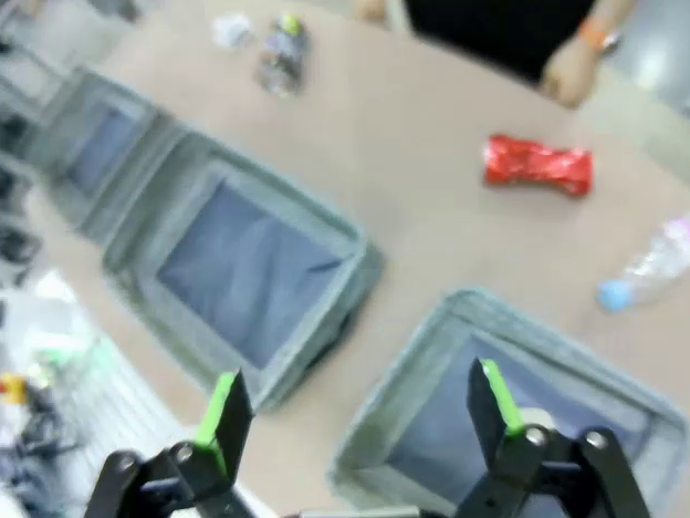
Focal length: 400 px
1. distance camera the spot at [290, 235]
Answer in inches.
roughly 18.5 inches
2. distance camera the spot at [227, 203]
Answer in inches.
roughly 19.8 inches
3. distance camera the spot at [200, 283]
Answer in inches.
roughly 18.9 inches
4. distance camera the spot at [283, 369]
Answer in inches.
roughly 13.8 inches
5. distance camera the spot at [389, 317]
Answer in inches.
roughly 16.5 inches
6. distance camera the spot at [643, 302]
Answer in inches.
roughly 14.0 inches
